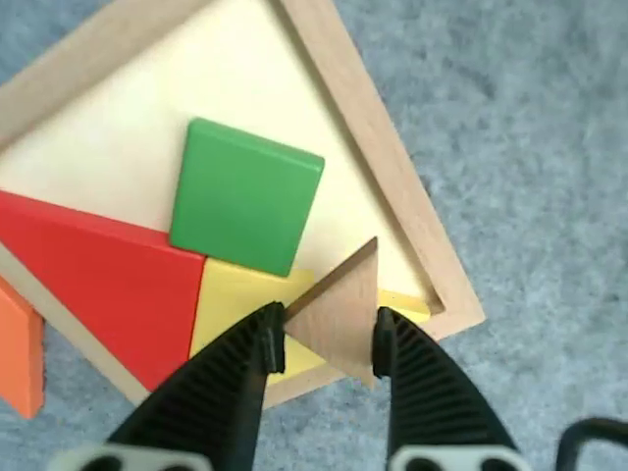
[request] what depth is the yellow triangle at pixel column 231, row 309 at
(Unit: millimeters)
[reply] About 133 millimeters.
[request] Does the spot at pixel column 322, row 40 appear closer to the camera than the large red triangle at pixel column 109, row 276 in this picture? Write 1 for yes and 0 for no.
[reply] 1
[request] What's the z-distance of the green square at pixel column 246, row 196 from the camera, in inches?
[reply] About 4.6 inches.
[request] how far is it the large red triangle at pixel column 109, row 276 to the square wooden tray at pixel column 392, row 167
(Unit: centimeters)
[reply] About 8.7 centimeters.
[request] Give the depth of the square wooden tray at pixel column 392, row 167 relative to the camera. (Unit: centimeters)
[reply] About 11.3 centimeters.
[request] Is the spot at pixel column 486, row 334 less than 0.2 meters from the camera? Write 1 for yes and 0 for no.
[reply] 1
